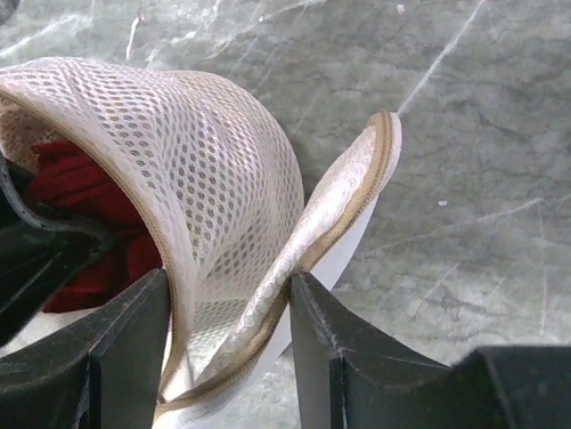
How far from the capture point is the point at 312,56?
0.938 ft

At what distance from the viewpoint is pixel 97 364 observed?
0.077 meters

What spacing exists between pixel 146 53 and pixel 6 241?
0.618 ft

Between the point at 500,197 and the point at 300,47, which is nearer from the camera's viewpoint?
the point at 500,197

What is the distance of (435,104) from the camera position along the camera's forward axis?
0.885ft

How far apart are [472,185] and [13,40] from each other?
31.9cm

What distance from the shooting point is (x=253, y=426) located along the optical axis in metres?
0.291

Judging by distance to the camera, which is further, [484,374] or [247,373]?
[247,373]

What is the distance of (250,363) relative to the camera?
147 millimetres

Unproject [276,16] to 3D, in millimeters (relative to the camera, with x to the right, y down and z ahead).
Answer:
(-6, -116, 291)

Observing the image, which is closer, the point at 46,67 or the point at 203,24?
the point at 46,67

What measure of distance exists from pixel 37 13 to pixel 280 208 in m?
0.239

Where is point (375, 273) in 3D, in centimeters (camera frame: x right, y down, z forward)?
(4.9, 3.2, 27.6)

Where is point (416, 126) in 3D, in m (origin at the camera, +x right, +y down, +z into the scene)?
(0.070, -0.047, 0.272)

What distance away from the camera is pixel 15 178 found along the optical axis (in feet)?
0.617

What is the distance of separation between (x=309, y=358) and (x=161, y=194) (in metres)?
0.083

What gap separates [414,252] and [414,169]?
0.147 feet

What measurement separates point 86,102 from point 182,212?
0.051 m

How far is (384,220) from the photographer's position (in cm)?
27.5

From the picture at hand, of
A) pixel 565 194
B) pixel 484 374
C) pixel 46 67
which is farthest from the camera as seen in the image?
pixel 565 194

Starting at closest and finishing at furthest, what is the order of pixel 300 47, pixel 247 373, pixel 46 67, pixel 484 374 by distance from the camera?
pixel 484 374 < pixel 247 373 < pixel 46 67 < pixel 300 47

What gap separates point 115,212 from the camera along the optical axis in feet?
0.662

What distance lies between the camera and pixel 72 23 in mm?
326
